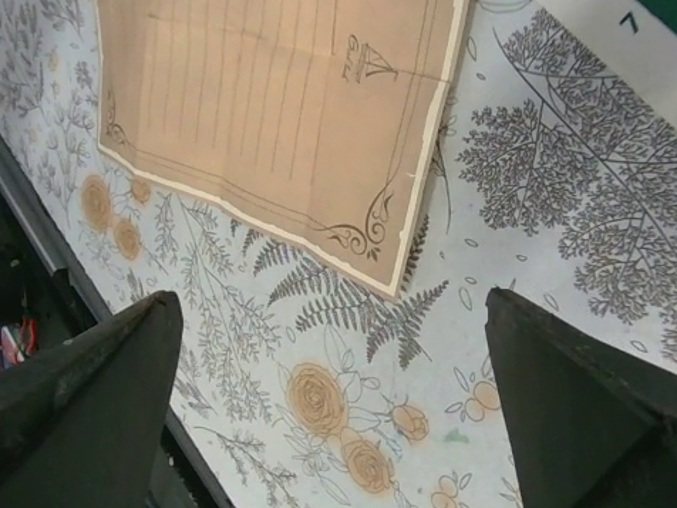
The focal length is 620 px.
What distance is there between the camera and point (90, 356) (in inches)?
3.96

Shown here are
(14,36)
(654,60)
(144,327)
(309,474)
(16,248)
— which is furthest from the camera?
(16,248)

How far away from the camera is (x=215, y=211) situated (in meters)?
0.343

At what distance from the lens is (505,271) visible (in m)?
0.240

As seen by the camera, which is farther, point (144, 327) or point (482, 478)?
point (482, 478)

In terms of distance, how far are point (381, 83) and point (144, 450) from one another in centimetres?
18.3

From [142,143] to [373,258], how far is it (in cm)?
17.0

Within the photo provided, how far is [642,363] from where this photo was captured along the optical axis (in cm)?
9.7

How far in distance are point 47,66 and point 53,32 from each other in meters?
0.026

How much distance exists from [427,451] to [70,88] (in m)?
0.333

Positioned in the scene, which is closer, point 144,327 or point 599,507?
point 599,507

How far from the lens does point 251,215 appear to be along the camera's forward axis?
32.1cm

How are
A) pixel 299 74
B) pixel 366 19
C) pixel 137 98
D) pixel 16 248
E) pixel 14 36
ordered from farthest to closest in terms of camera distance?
1. pixel 16 248
2. pixel 14 36
3. pixel 137 98
4. pixel 299 74
5. pixel 366 19

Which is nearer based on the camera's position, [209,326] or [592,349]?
[592,349]

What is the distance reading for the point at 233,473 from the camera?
14.80 inches

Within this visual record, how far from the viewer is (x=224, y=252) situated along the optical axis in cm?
34.5

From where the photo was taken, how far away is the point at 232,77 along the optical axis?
12.41 inches

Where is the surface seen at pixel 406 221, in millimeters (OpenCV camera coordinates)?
(28, -14, 256)

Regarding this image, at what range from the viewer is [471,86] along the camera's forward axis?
235 millimetres

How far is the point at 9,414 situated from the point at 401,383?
0.724 ft

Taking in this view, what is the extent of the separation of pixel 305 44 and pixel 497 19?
0.311 ft

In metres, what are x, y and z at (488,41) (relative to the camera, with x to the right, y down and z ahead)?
(0.056, -0.080, 0.227)

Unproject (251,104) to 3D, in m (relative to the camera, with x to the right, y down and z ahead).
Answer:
(-0.044, -0.075, 0.307)
